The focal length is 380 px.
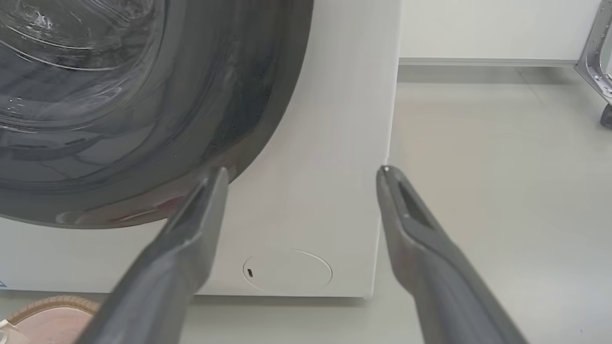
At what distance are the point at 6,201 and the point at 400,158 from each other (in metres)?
0.657

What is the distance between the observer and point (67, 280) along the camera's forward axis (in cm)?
53.3

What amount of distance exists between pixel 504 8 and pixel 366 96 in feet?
2.378

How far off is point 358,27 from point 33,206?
1.169ft

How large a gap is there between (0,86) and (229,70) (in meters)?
0.244

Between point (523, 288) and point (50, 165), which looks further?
point (523, 288)

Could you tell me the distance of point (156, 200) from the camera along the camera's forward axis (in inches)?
14.08

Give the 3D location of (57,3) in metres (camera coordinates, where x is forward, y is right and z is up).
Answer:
(0.319, -0.212, 0.144)

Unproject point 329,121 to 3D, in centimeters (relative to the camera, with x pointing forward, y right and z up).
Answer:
(33.7, 2.1, 4.6)

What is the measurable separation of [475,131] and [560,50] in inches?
12.18

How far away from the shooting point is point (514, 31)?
2.865 ft

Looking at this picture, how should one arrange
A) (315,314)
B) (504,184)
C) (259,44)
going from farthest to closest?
(504,184), (315,314), (259,44)

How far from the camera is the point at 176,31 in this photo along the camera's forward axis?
259mm

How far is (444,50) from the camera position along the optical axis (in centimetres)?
91.8

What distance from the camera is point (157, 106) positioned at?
0.996 ft

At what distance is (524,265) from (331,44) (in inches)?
19.81

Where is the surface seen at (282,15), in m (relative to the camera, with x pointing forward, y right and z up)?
(0.232, -0.014, 0.097)

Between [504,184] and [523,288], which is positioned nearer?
[523,288]

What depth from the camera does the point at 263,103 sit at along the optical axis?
0.274 metres

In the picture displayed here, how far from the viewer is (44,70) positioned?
34.5cm

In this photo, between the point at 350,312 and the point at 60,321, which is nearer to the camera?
the point at 60,321

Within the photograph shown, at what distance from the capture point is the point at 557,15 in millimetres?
840

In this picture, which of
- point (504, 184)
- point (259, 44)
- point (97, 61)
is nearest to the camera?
point (259, 44)
